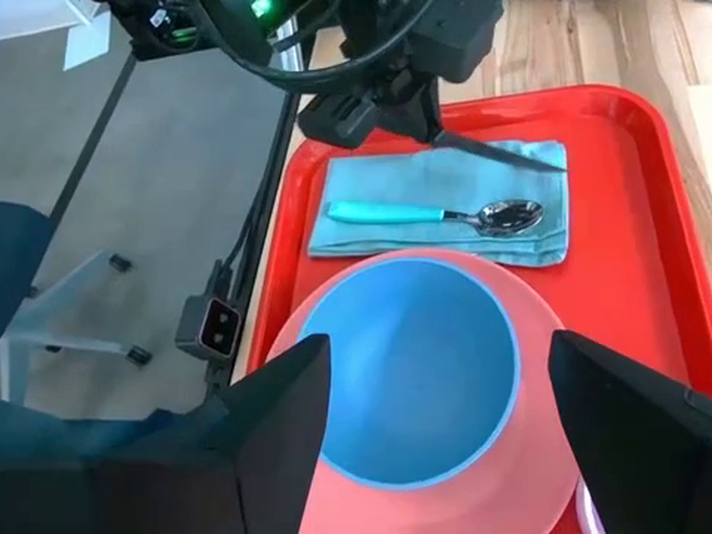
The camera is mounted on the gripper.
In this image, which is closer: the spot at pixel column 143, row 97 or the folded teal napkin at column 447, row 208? Going with the folded teal napkin at column 447, row 208.
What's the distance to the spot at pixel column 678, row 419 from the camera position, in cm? Approximately 6.1 cm.
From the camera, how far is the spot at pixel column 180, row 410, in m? Roughly 1.441 m from the viewpoint.
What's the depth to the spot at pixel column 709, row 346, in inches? Roughly 12.0 in.
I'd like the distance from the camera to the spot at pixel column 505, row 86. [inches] It's roughly 19.5 in from the lens.
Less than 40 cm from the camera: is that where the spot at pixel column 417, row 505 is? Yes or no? Yes.
